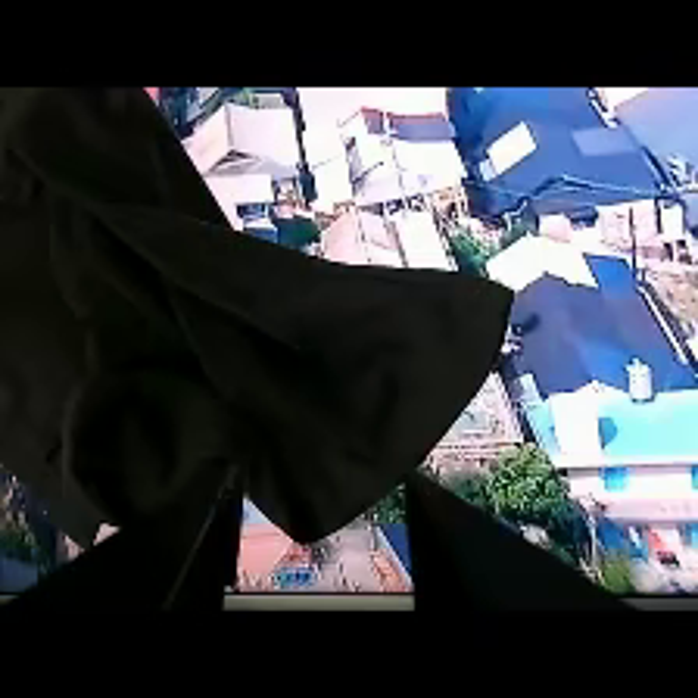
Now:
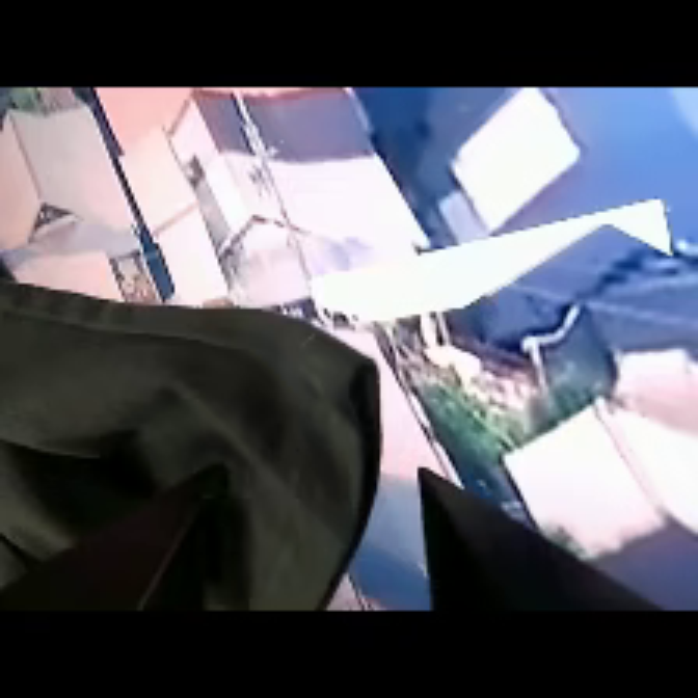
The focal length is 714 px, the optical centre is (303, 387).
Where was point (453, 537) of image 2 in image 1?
on the gripper
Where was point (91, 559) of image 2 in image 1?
on the gripper
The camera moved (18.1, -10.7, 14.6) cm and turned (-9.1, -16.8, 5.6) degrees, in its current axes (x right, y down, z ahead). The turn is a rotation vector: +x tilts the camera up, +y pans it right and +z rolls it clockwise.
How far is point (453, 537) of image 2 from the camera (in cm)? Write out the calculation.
Match in image 1: it moves with the camera, so can't triangulate
Depth by eye ~ 13.4 cm
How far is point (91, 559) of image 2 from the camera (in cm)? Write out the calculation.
Match in image 1: it moves with the camera, so can't triangulate
Depth by eye ~ 11.3 cm
